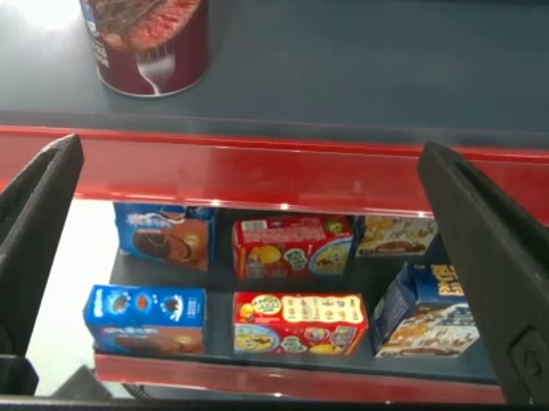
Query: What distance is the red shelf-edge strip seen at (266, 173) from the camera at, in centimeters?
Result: around 22.7 cm
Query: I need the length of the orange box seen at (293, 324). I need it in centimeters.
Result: around 14.6 cm
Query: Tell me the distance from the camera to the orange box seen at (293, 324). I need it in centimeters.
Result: around 47.3 cm
